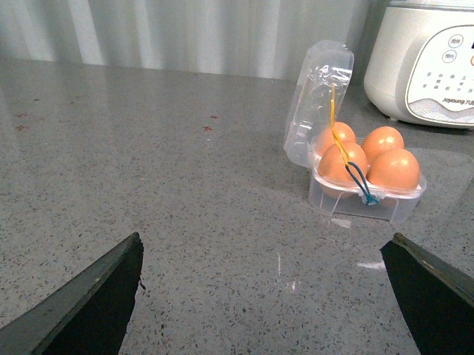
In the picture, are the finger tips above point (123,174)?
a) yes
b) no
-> b) no
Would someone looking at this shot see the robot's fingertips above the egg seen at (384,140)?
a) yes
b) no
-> b) no
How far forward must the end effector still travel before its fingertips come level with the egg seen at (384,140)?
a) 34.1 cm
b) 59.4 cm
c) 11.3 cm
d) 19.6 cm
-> d) 19.6 cm
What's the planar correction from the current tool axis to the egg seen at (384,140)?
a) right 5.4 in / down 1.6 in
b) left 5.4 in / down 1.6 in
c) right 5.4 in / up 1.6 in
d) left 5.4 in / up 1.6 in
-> a) right 5.4 in / down 1.6 in
